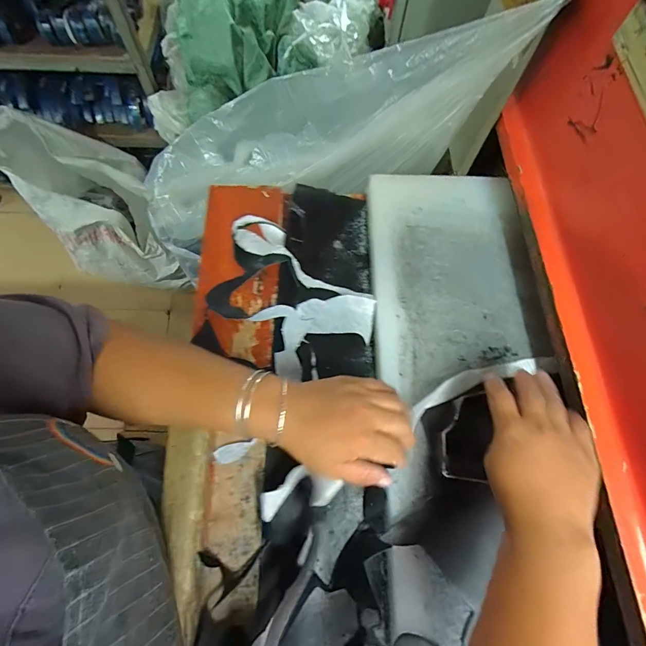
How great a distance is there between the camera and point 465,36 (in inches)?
17.05

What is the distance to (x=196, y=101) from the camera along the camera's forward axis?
95.5 centimetres

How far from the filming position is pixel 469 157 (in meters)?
0.594

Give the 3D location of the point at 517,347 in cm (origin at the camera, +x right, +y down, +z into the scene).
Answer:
(24.6, 3.1, 45.0)

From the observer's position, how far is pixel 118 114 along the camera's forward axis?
121.6 centimetres

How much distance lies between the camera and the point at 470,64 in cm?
44.2

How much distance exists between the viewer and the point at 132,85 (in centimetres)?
107.4

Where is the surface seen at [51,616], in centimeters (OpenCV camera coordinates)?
(-14.1, 15.3, 18.5)

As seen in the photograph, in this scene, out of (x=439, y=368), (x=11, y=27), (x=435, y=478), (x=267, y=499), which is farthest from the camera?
(x=11, y=27)

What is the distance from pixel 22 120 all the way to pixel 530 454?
1442 mm

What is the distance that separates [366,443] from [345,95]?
525 mm

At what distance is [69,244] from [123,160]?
0.368 metres

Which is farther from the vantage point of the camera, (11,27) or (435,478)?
(11,27)

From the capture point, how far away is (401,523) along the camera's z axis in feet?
1.222

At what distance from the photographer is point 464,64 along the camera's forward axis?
44.5cm

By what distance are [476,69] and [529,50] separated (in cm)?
6.3

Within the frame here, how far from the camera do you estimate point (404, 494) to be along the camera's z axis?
38.6 cm

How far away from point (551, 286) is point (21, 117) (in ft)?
4.524

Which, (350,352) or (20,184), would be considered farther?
(20,184)

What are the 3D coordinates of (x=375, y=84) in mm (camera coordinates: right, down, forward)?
(76, -349, 519)

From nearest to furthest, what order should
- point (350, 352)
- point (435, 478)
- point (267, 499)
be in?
point (267, 499) → point (435, 478) → point (350, 352)

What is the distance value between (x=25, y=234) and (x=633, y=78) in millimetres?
2045

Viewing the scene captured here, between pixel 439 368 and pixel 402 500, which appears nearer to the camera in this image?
pixel 402 500
